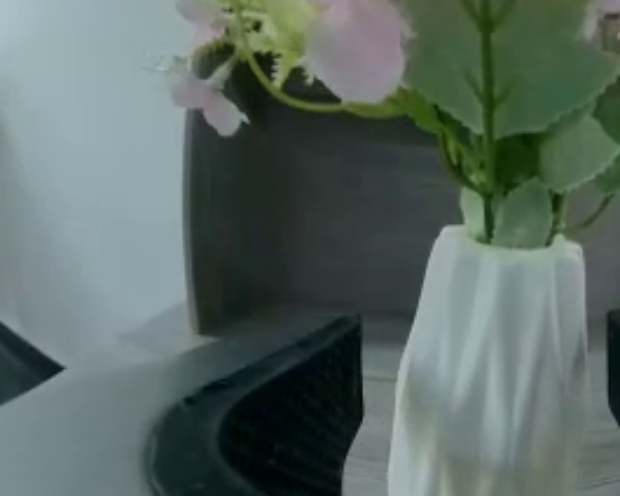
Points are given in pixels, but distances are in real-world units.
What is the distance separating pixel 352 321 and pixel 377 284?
1.350 ft

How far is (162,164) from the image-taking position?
61.1 centimetres

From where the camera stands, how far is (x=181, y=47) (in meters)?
0.541

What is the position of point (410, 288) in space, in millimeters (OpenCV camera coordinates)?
(129, 58, 477)

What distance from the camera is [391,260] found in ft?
1.552

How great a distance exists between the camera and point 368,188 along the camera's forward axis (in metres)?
0.453

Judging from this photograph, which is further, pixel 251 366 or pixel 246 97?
pixel 246 97

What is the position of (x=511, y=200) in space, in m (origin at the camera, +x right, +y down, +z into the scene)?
(0.036, -0.008, 0.058)

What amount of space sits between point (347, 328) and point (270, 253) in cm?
45.1

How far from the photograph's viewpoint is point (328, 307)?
518 millimetres

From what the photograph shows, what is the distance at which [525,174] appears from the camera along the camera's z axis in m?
0.055

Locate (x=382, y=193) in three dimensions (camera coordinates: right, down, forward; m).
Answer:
(0.088, -0.068, 0.448)

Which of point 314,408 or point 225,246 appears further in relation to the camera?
point 225,246

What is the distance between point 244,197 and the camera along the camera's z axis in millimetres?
480

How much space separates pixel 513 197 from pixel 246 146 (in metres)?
0.437

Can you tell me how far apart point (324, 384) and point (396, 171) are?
389 millimetres

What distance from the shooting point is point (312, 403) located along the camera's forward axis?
0.076 meters

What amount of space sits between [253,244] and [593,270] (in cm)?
46.0

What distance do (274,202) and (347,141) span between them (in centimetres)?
13.0

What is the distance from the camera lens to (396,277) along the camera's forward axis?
478 millimetres
